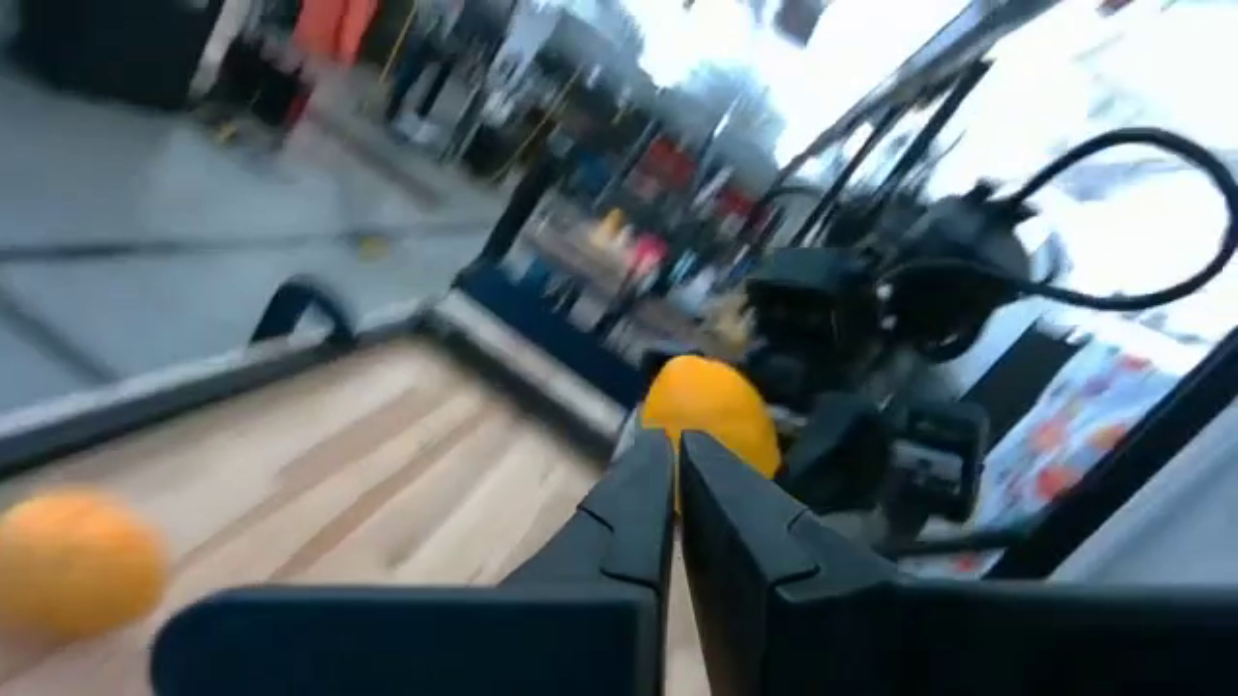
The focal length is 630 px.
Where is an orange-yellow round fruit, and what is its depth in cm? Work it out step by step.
Location: (84, 557)
Endpoints: (84, 492), (84, 637)
Size in the image = 637 - 492 = 145 px
Real size ~ 6.5 cm
Depth = focal length * real size / size in the image = 630 * 6.5 / 145 = 28.2 cm
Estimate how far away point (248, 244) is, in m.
2.581
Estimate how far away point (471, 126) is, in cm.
518.4
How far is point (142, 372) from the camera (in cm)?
166.0
